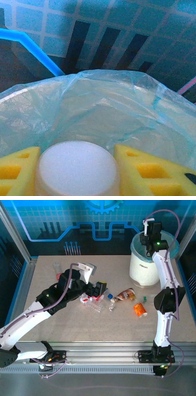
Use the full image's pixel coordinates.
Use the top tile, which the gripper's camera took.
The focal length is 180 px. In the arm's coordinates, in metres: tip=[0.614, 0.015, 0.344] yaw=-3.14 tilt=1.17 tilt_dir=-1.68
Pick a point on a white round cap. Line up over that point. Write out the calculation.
White round cap: at (78, 166)
Going straight down, the gripper lands at: (77, 155)
Offset right in the picture ≈ -0.003 m
Offset up in the picture ≈ -0.010 m
Picture right, in the arm's axes = (cos(yaw), sin(yaw)) = (cos(-3.14), sin(-3.14)) = (-1.000, -0.002)
Picture up, in the arm's axes = (-sin(yaw), cos(yaw)) = (0.002, -1.000)
Move = offset right × picture right + offset up × picture up = -0.003 × (-1.000, -0.002) + (-0.010) × (0.002, -1.000) = (0.003, 0.010) m
Goal = tip + move = (0.614, 0.015) + (0.003, 0.010) = (0.617, 0.025) m
Length of the move = √(0.003² + 0.010²) = 0.010 m
Lined up already (within 0.02 m)? 0.010 < 0.02, so yes
